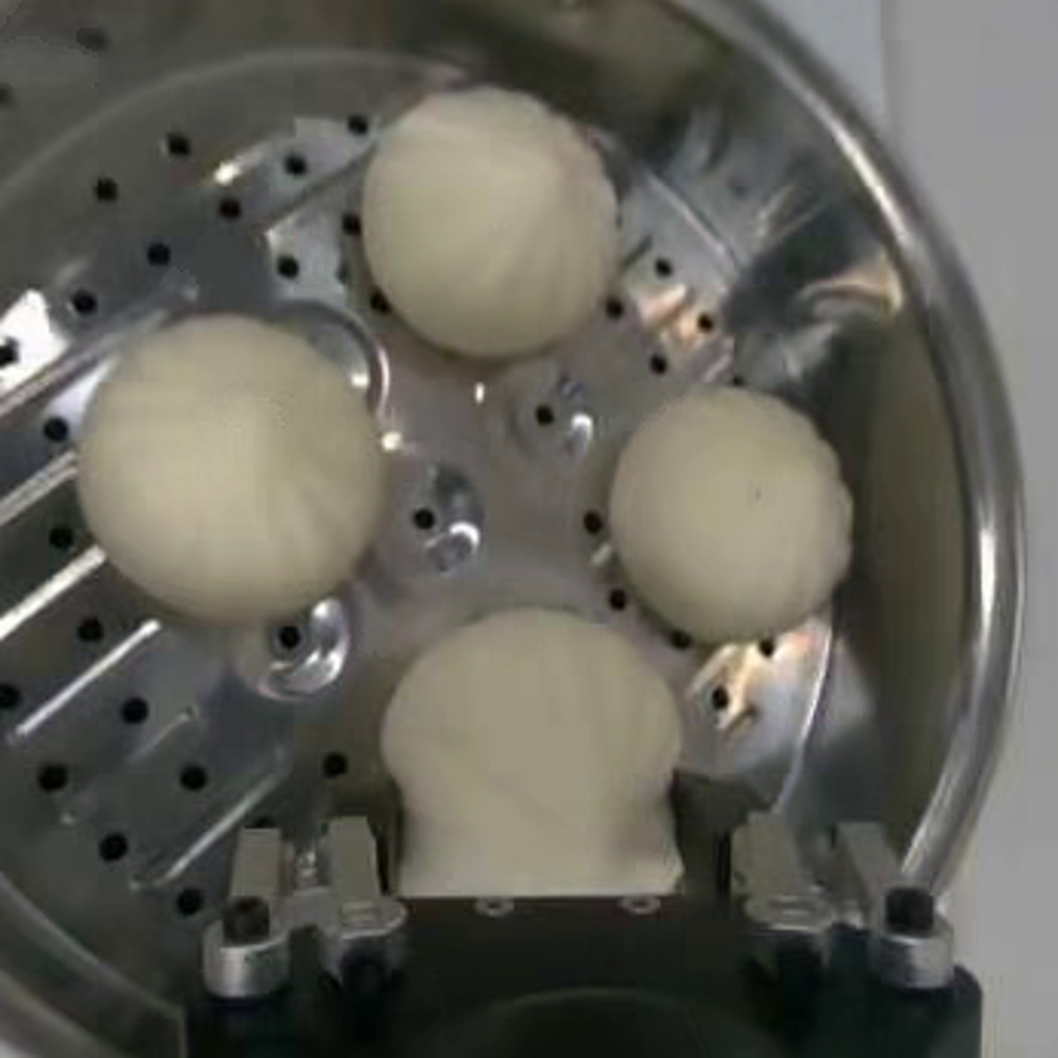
Check whether the small cream-white dough bun at column 233, row 478 measures more than 10 cm from side to side.
No
distance camera the small cream-white dough bun at column 233, row 478
Approximately 22.0 cm
